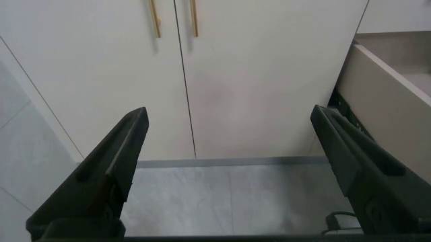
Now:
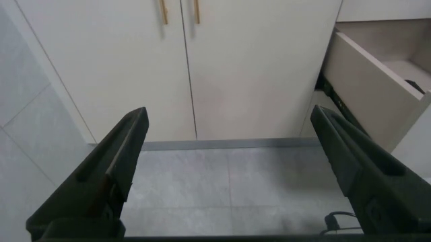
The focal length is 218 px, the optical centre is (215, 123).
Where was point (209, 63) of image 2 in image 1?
[208, 79]
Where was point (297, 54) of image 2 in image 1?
[309, 68]
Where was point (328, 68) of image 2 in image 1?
[344, 85]
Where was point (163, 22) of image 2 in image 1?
[155, 35]
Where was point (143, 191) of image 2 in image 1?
[137, 214]
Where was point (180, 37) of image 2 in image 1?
[176, 50]
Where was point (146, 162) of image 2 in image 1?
[141, 180]
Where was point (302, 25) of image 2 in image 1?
[316, 36]
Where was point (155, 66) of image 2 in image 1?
[148, 83]
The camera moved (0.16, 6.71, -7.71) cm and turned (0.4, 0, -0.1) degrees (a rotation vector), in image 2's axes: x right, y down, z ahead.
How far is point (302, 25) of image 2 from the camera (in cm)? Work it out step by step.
Match in image 1: (316, 36)
Lens distortion: small
Without the rotation = (316, 36) rotated by (-0.4, 0, 0.1) degrees = (316, 38)
Parallax in x = 316 - 302 = 14 px
Pixels from centre = 316 - 215 = 101 px
Depth = (focal length · move right - pixels from centre · move ahead) / parallax = (218 · 0.16 - 101 · (-7.71)) / 14 = (34.88 - (-778.71)) / 14 = 813.59 / 14 = 58.1 cm
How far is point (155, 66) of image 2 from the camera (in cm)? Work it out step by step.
Match in image 1: (148, 83)
Lens distortion: small
Without the rotation = (148, 83) rotated by (-0.4, 0, 0.1) degrees = (148, 84)
Parallax in y = 84 - 66 = 18 px
Pixels from centre = 84 - 123 = -39 px
Depth = (focal length · move down - pixels from centre · move ahead) / parallax = (218 · 6.71 - (-39) · (-7.71)) / 18 = (1462.78 - 300.69) / 18 = 1162.09 / 18 = 64.6 cm
